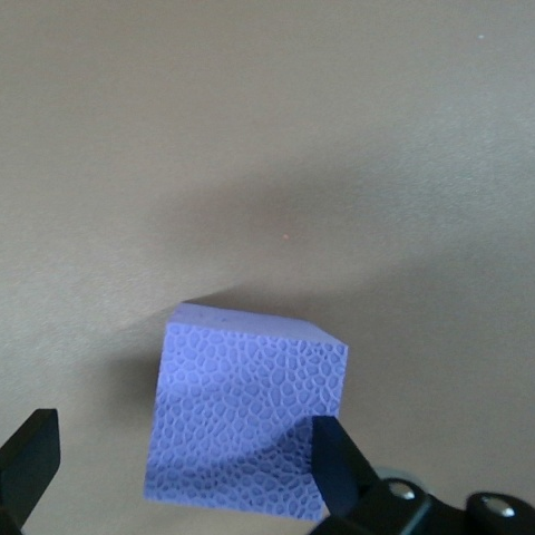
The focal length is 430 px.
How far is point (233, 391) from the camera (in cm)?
14.1
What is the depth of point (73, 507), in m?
0.204
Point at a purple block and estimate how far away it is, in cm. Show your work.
Pixel: (245, 379)
Endpoints: (156, 400), (310, 422)
Span in pixels = √((310 - 156)² + (422 - 400)²) = 156 px
Real span ≈ 5.1 cm
Distance from the camera = focal length × real span / span in pixels = 430 × 5.1 / 156 = 14.1 cm
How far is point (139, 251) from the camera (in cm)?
20.1
